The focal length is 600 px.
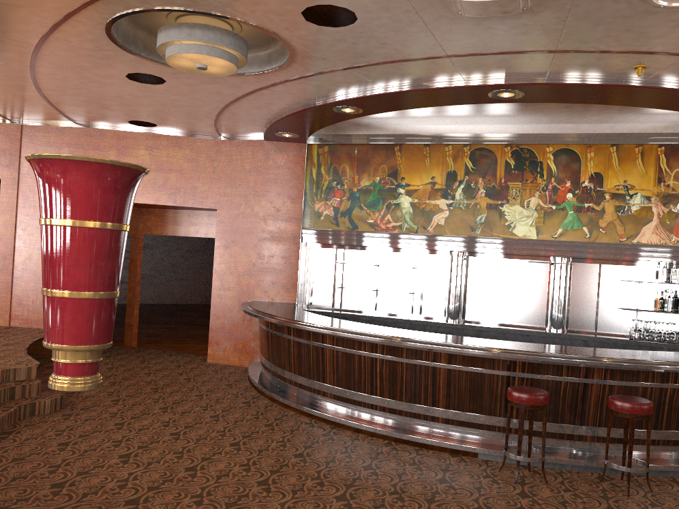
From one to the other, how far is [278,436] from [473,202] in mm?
4532

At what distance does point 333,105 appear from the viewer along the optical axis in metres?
7.04

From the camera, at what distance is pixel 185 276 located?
20565 mm

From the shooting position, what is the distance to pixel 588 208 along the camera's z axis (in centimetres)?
819

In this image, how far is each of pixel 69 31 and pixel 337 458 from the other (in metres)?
4.43

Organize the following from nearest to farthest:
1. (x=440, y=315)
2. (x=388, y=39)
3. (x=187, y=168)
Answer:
(x=388, y=39) < (x=440, y=315) < (x=187, y=168)

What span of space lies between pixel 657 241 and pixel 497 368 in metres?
3.72

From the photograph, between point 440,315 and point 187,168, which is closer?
point 440,315

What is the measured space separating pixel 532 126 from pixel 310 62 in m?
3.96

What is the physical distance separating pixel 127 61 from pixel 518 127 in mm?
5190

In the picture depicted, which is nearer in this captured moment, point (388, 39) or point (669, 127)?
point (388, 39)

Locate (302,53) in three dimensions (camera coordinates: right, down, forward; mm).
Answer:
(-336, -1821, 5506)

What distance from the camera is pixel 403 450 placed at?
568 centimetres

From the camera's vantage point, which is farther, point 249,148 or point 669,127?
point 249,148

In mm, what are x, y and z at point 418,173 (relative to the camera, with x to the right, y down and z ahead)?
(1172, -1196, 8939)

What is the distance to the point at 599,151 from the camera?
817cm

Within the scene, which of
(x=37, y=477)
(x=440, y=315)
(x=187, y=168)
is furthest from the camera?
(x=187, y=168)

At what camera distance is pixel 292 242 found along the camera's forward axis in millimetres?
9431

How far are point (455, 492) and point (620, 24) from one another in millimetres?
3730

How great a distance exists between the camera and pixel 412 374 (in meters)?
5.99

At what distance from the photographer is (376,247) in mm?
9302

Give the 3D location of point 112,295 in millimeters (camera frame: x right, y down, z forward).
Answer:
(-757, 136, 2010)

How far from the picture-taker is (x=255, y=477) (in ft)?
15.5
